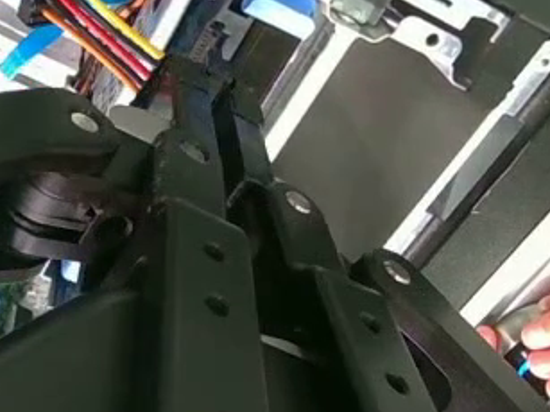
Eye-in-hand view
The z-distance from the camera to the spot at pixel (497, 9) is 0.16 m.
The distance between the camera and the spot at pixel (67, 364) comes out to 0.07 m.
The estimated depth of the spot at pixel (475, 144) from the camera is 0.18 m.
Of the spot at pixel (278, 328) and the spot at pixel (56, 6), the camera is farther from the spot at pixel (56, 6).
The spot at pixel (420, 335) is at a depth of 0.12 m.
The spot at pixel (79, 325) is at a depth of 0.08 m.
